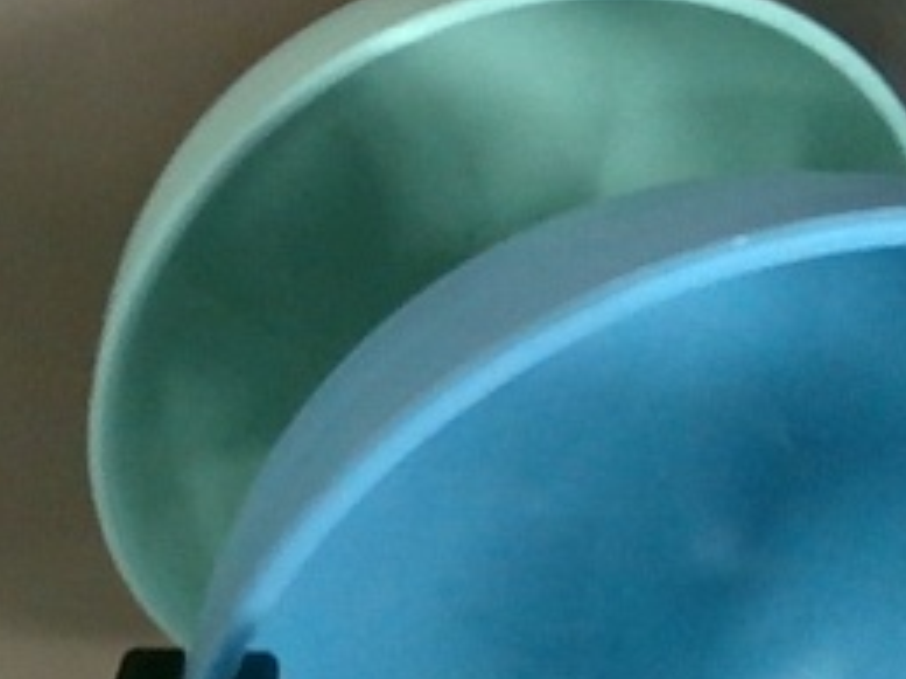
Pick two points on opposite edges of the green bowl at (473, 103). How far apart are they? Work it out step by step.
Actual span ≈ 10.7 cm
Edge pixels: (91, 433), (776, 3)
Span in pixels = √((776 - 91)² + (433 - 3)²) = 809 px
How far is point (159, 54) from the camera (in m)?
0.22
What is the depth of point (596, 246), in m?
0.13
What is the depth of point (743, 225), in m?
0.12
